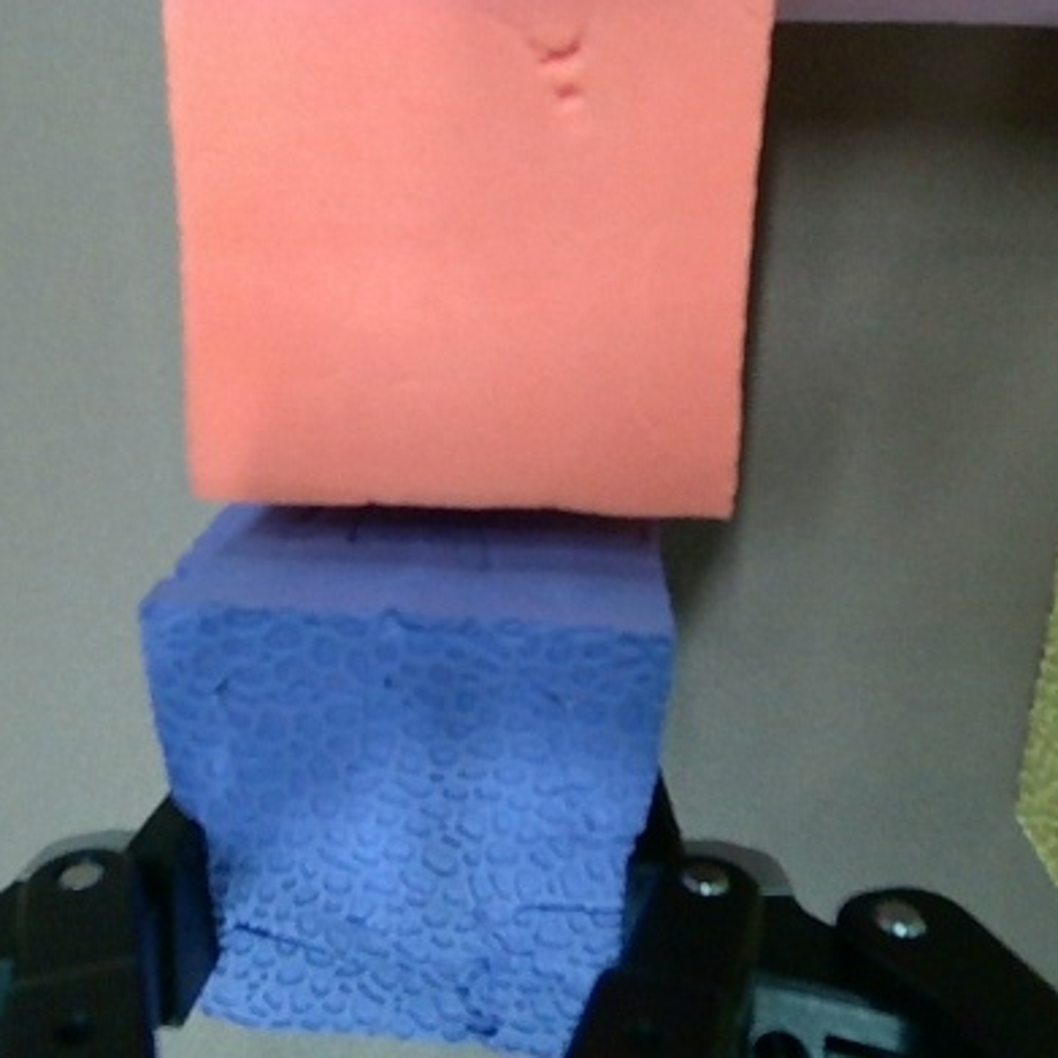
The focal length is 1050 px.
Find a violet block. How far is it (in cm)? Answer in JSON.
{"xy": [407, 788], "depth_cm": 12.1}
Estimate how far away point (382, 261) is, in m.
0.109
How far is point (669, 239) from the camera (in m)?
0.106
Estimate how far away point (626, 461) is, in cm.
11.2
